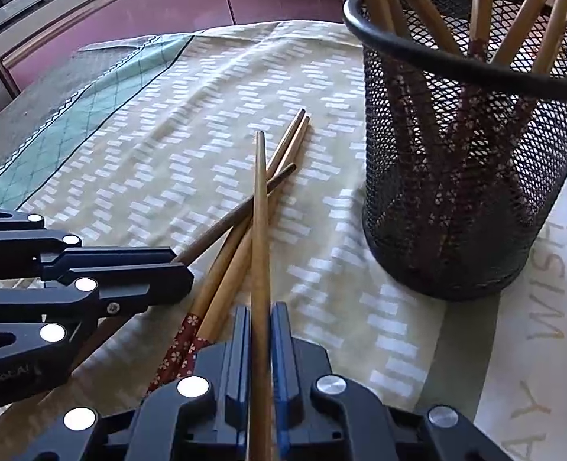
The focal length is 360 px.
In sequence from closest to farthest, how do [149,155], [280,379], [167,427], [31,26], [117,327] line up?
[167,427], [280,379], [117,327], [149,155], [31,26]

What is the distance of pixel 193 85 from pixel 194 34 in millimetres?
107

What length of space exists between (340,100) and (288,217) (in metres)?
0.104

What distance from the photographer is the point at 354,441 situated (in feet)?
0.207

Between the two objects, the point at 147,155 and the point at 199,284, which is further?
the point at 147,155

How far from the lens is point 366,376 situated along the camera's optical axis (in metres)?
0.121

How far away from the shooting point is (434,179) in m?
0.100

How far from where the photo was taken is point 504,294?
0.130 metres

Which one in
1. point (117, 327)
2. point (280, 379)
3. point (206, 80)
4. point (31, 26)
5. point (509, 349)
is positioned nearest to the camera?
point (280, 379)

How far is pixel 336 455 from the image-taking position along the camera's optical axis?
0.228 feet

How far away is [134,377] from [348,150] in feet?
0.517

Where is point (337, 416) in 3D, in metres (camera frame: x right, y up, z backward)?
(0.013, -0.043, -0.075)

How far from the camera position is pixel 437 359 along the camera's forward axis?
12.0cm

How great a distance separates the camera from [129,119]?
26.3 centimetres

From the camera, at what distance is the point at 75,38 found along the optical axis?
23.94 inches

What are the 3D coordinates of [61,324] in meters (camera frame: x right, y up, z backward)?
(-0.070, -0.030, -0.097)

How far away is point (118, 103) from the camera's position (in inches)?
11.21

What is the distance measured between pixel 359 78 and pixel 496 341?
200mm

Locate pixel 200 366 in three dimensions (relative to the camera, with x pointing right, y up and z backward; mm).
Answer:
(-22, -37, -92)

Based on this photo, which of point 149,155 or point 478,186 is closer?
point 478,186

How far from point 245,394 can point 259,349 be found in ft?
0.089

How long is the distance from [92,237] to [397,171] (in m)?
0.165

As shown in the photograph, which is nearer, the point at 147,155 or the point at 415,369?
the point at 415,369
